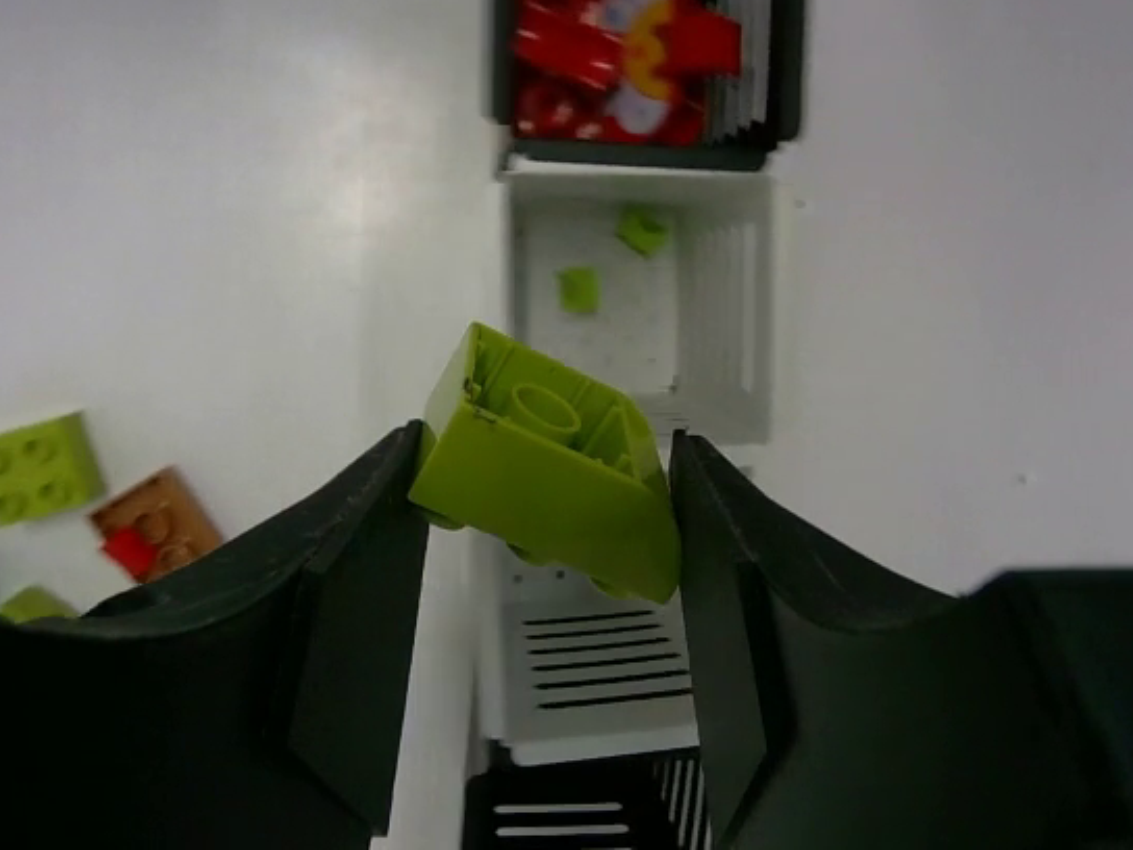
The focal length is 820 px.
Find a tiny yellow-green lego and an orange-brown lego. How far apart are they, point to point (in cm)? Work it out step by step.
Tiny yellow-green lego: at (36, 469), depth: about 28.0 cm
Orange-brown lego: at (157, 507), depth: about 29.8 cm
Difference across the image: about 3.7 cm
Depth difference = 29.8 - 28.0 = 1.8 cm
Distance = sqrt(difference across the image^2 + depth difference^2) = sqrt(3.7^2 + 1.8^2) = 4.1 cm
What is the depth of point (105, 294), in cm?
29.6
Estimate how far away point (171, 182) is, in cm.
29.6
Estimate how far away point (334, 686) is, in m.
0.089
